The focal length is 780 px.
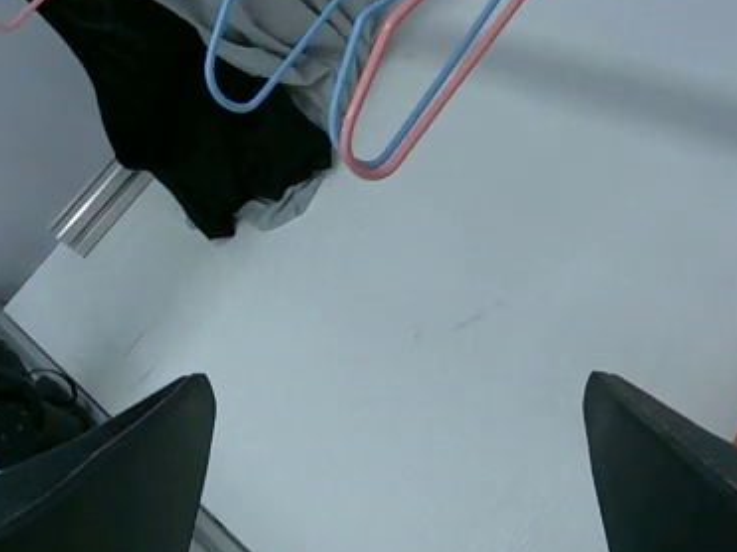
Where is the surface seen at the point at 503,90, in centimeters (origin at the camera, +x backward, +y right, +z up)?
(-70.0, 12.2, 16.7)

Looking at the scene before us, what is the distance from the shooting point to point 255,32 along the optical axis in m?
0.658

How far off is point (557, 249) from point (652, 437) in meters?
0.493

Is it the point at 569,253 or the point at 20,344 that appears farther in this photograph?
the point at 20,344

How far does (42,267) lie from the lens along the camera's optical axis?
0.869 m

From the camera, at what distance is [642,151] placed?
23.58 inches

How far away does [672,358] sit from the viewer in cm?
50.4

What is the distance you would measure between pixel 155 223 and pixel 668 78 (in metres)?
0.515

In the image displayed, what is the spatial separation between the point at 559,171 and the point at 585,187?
0.093ft

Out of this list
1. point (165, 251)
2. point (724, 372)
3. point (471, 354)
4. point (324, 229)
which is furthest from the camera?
point (165, 251)

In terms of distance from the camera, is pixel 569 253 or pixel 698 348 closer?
pixel 698 348

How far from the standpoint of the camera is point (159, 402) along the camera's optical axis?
0.410 ft

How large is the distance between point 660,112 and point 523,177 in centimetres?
11.9

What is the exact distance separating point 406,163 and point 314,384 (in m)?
0.220

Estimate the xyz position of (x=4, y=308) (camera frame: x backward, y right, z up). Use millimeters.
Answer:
(-868, -400, -37)

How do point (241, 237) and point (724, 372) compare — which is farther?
point (241, 237)

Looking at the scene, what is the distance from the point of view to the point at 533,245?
598 mm

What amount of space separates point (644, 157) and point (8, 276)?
2.353 ft

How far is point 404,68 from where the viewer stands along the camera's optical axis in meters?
0.774

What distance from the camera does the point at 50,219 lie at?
0.922 metres

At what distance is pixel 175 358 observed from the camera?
70.5 centimetres

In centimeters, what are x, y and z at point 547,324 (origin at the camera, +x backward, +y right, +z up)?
(-55.8, 13.0, -3.6)

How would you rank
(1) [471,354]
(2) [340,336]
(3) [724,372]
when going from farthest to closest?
(2) [340,336]
(1) [471,354]
(3) [724,372]
